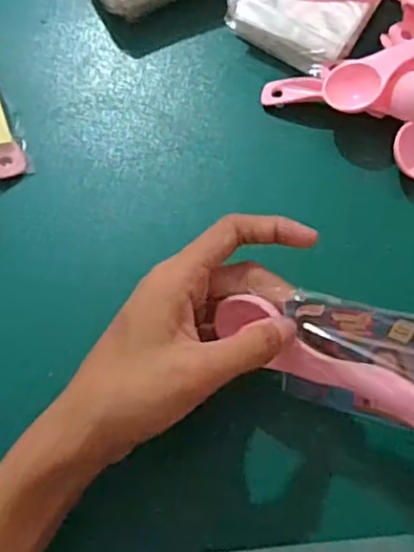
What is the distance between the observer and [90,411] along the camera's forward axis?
0.287 metres

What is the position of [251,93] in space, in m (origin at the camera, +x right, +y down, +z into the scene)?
(0.029, -0.120, 0.414)

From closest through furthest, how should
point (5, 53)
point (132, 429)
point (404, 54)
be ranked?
point (132, 429), point (404, 54), point (5, 53)

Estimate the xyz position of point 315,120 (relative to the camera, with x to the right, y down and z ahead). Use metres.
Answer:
(0.069, -0.100, 0.405)

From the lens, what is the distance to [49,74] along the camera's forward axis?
16.66 inches

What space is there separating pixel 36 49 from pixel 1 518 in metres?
0.281

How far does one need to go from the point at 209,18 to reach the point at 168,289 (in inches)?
9.07

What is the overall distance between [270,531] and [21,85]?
0.971ft

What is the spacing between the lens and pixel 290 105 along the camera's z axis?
40.5 cm

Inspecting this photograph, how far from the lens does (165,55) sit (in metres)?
0.428

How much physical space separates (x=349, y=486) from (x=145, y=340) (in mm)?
129

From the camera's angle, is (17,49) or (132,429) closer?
(132,429)

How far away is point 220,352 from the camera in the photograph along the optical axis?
0.929 ft

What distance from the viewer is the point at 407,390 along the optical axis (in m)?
0.299

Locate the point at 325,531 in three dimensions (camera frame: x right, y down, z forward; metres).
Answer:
(0.058, 0.117, 0.331)

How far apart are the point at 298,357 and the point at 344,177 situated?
13.6cm

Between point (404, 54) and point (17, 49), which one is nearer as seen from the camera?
point (404, 54)

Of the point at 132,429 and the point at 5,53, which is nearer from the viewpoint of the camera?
the point at 132,429

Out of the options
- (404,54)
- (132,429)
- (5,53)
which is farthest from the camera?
(5,53)

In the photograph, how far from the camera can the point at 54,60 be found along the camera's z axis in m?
0.425

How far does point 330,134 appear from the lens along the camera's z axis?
0.403 metres

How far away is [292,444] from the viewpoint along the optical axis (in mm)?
346

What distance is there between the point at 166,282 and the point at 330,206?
14.6 cm
